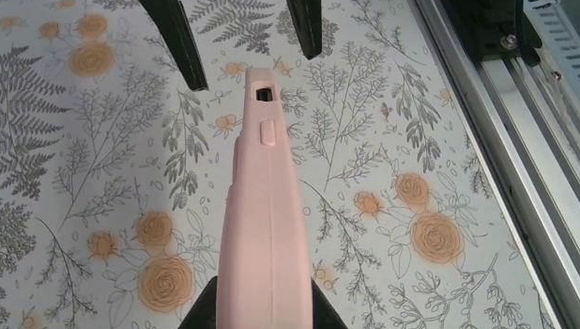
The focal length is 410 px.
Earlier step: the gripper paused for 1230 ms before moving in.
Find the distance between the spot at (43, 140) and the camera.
It's roughly 31.5 cm from the lens.

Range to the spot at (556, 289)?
Depth: 31.4 cm.

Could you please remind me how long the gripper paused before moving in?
The gripper paused for 1230 ms.

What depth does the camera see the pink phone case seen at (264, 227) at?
Approximately 7.1 cm.

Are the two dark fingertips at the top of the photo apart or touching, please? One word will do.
Apart

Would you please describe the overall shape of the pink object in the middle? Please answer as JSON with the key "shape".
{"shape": "long and narrow, tapering towards the top of the photo"}

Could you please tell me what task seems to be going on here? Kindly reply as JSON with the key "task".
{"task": "handling a pink object with a gripper above a patterned surface"}

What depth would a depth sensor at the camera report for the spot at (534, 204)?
33.9 cm from the camera.

